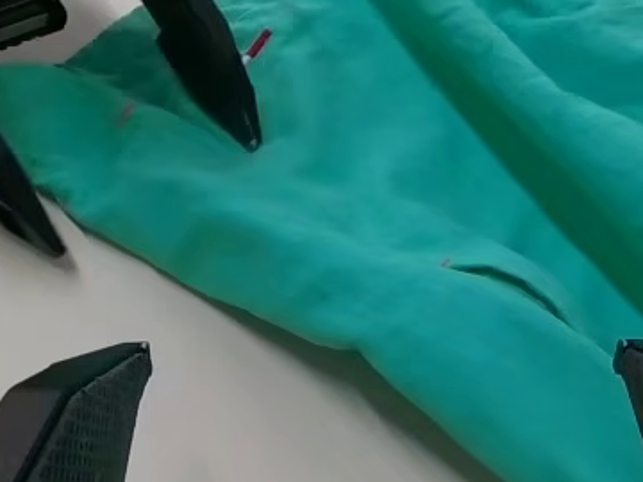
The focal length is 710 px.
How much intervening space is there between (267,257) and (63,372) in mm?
102

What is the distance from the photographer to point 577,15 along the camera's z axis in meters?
0.269

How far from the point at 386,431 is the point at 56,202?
0.382ft

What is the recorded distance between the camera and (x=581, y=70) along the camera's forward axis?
0.846ft

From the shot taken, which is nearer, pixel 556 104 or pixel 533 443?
pixel 533 443

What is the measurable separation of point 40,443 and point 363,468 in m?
0.099

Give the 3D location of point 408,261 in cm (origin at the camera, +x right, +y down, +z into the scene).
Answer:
(2.2, 0.5, 17.8)

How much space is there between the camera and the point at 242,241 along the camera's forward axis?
0.188m

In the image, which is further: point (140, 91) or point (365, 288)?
point (140, 91)

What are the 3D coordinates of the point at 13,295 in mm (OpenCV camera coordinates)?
(-81, 14, 183)

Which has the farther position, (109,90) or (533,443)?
(109,90)

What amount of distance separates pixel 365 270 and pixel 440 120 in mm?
83

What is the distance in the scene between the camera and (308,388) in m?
0.165

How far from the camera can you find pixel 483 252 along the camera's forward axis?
0.191m

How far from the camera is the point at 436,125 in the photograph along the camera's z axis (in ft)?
0.775

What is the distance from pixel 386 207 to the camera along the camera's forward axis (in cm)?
20.8

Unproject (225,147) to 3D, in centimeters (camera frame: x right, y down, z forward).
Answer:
(-2.9, -2.9, 22.1)

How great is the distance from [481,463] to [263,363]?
0.185ft

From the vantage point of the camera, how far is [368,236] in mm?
200

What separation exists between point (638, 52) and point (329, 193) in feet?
0.414

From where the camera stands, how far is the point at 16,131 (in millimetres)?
210
